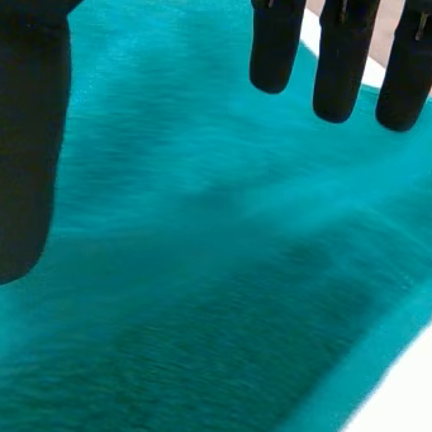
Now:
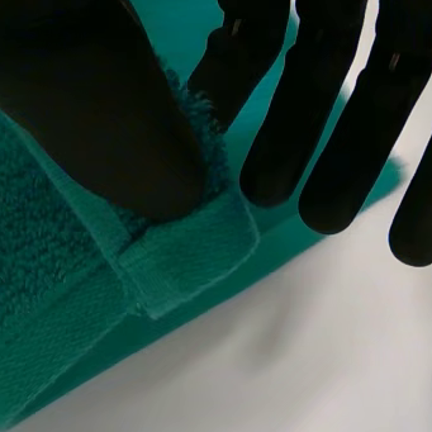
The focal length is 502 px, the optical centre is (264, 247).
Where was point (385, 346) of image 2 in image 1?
out of view
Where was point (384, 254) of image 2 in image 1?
out of view
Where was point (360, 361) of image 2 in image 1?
out of view
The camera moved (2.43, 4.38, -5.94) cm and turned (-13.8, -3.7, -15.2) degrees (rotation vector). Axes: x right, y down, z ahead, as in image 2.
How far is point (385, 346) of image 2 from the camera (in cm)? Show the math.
Match in image 1: out of view, so can't triangulate
Estimated depth ≈ 24.7 cm
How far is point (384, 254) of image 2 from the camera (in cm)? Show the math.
Match in image 1: out of view, so can't triangulate
Estimated depth ≈ 27.3 cm
